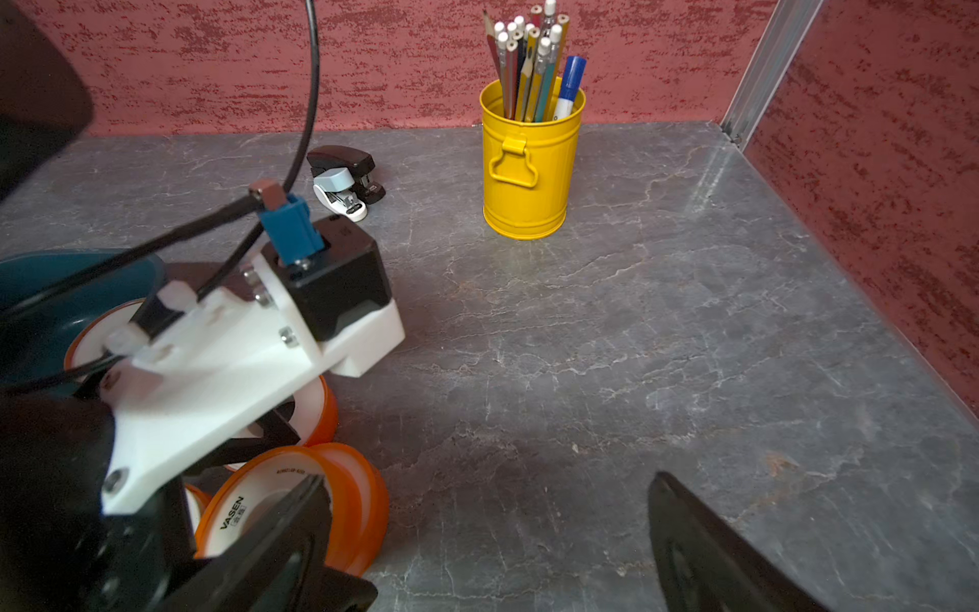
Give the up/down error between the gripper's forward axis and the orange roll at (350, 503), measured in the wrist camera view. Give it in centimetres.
down: 8.2 centimetres

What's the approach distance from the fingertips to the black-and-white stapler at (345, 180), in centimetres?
30.5 centimetres

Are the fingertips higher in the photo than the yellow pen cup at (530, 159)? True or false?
false

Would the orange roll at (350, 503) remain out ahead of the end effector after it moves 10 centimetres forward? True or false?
false

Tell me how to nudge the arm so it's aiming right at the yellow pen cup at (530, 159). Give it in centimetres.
right: 3.7 centimetres, up: 5.7 centimetres

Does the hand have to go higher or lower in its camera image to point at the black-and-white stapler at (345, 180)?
up

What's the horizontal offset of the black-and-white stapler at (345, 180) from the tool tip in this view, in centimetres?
left: 14.5 centimetres

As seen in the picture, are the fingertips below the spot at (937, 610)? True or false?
false

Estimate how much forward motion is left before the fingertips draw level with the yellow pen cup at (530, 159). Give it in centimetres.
24.7 centimetres

